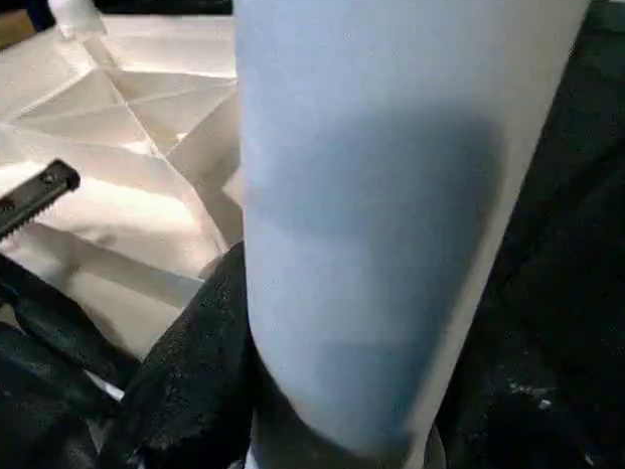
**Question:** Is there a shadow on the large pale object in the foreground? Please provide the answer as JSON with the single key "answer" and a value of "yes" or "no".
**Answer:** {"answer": "yes"}

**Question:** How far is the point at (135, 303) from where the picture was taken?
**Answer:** The depth is 25.9 centimeters.

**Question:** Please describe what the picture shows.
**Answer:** The picture shows a large, pale, smooth object with a shadow across it in the foreground, with black gripper-like parts below and to the left, a creased cream-coloured item behind it, and a dark surface on the right.

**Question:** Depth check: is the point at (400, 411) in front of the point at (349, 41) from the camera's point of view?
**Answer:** no

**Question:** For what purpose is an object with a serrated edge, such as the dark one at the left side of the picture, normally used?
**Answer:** A serrated edge is normally used for gripping or cutting material.

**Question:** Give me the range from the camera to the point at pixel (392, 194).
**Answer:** Maybe 4.8 centimeters.

